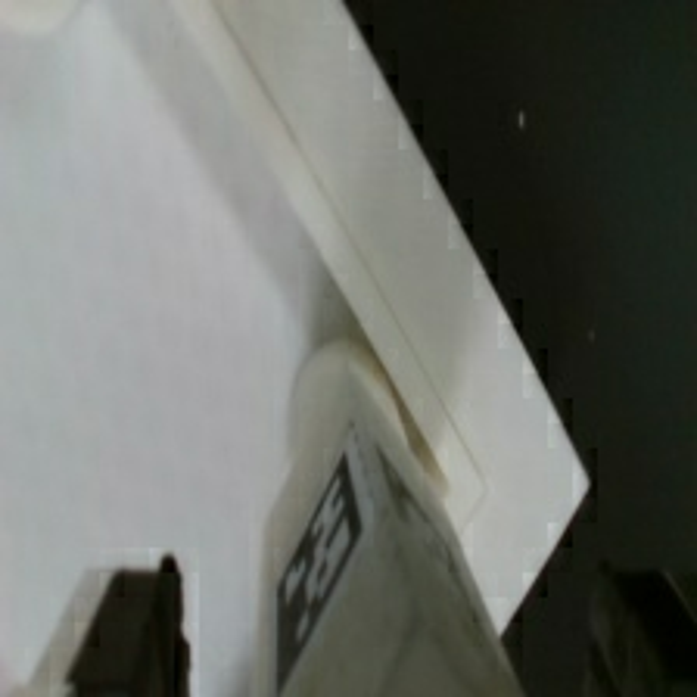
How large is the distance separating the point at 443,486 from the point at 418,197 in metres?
0.043

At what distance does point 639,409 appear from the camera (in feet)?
0.528

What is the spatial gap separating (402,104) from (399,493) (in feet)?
0.258

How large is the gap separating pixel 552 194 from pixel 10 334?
159 millimetres

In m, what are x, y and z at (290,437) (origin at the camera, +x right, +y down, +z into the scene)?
(-0.019, 0.016, 0.146)

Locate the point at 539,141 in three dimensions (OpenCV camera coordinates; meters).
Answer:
(0.056, -0.034, 0.147)

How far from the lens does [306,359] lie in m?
0.147

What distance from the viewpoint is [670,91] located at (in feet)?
0.489

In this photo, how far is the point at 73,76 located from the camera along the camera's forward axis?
133mm

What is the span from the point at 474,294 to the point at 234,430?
0.242ft

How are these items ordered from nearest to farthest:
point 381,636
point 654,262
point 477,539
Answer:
point 381,636 < point 477,539 < point 654,262

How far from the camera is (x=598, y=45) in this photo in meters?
0.145

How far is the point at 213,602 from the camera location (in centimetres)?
15.3

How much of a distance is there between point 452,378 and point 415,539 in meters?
0.052

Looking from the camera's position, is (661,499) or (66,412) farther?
(661,499)

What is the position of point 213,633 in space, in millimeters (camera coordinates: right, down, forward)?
(-44, 51, 155)

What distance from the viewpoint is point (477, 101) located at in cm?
14.4

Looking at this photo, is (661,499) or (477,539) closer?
(477,539)

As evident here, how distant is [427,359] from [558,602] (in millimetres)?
82

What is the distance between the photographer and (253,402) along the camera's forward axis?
0.482ft

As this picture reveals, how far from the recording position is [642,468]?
0.537 feet

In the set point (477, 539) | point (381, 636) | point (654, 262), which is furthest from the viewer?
point (654, 262)
